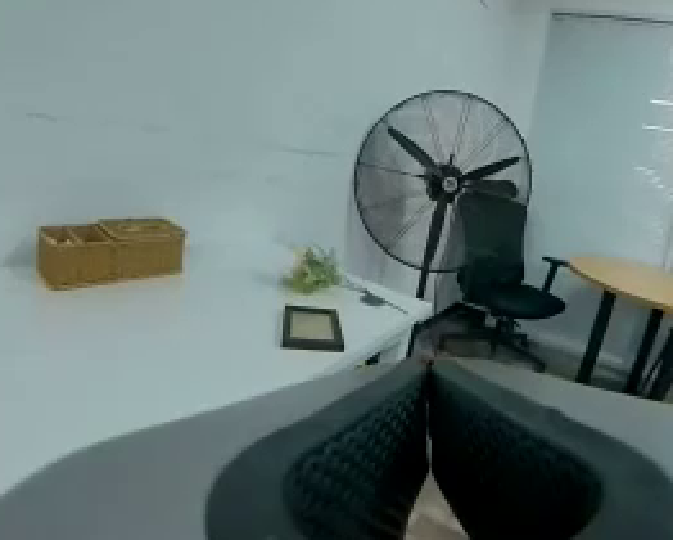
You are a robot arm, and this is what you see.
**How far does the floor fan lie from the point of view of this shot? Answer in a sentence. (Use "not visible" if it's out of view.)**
It's 4.7 feet away.

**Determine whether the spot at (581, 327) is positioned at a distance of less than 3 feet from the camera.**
no

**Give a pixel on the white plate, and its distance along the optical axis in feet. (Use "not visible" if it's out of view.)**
not visible

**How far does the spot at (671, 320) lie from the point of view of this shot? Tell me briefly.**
5.8 feet from the camera.

